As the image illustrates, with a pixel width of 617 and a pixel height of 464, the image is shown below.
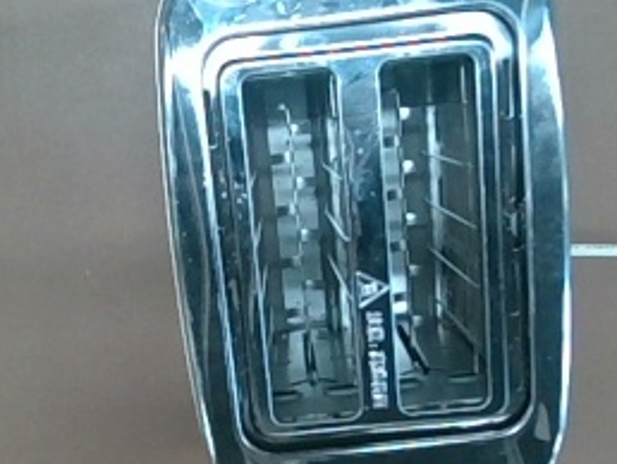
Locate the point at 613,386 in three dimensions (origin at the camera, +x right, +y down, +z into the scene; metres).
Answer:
(0.184, 0.094, 0.569)

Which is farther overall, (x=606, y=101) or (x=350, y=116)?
(x=606, y=101)

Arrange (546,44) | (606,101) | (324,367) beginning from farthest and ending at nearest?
(606,101) > (324,367) > (546,44)

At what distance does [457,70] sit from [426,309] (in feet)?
0.314

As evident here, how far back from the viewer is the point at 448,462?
0.380 m

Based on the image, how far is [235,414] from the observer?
370 millimetres

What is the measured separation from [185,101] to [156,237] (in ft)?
0.657

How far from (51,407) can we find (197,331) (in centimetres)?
22.9

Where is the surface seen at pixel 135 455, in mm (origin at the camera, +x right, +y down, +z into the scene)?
(-108, 139, 560)

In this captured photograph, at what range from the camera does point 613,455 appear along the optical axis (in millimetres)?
575

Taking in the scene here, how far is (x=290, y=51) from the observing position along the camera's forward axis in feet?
1.156

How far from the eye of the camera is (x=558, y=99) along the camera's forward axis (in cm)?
36.2

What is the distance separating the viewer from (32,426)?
0.554 meters

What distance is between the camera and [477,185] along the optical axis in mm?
372

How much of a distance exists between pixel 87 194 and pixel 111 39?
0.293 feet

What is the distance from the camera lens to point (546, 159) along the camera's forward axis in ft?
1.197

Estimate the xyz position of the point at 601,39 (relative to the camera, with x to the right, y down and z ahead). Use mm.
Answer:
(162, -106, 543)

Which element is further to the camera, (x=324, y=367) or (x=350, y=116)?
(x=324, y=367)

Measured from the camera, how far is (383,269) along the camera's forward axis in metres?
0.370

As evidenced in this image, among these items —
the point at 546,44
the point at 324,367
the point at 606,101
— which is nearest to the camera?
the point at 546,44

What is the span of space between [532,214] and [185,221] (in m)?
0.134

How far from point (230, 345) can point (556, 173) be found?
142 mm
